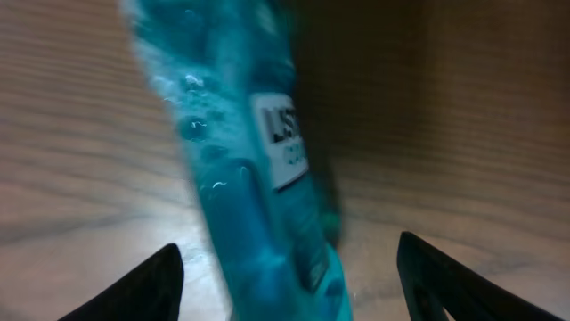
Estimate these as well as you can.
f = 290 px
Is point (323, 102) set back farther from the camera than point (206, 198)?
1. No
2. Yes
2
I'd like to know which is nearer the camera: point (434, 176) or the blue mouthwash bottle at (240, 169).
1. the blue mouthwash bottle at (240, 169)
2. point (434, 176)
1
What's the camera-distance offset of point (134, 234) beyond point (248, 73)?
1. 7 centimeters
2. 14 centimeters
1
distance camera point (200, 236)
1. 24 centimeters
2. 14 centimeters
2
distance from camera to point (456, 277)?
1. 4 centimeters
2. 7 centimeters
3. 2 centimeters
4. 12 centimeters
2
